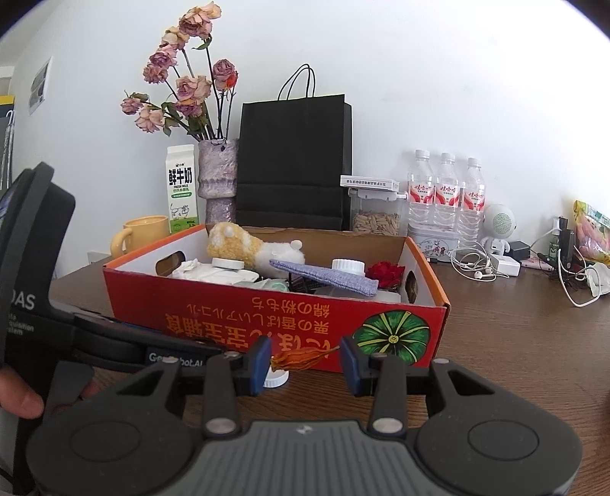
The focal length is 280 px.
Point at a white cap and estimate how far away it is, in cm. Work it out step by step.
Position in the image: (352, 264)
Endpoints: (332, 263), (364, 269)
Span in pixels = sqrt((364 - 332)^2 + (269 - 263)^2) = 33 px
Physical span ≈ 3.8 cm
Depth = focal length * physical span / span in pixels = 280 * 3.8 / 33 = 32.2 cm
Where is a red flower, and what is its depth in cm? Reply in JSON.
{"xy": [386, 272], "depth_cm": 35.0}
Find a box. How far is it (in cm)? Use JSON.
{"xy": [231, 316], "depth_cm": 22.1}
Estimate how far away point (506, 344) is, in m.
0.251
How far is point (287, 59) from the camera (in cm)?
57.9
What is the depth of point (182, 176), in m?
0.603
